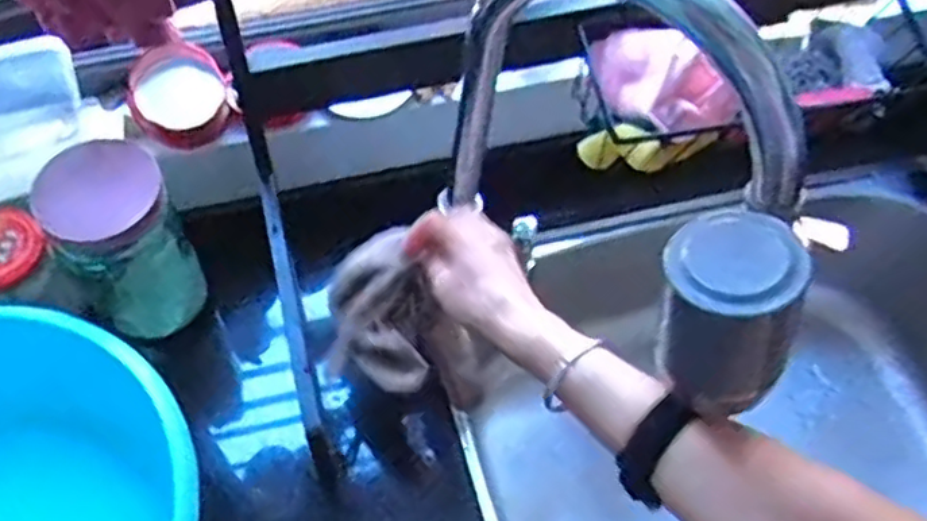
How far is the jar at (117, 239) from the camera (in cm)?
65.0
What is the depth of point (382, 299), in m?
0.580
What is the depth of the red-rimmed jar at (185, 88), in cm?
65.7
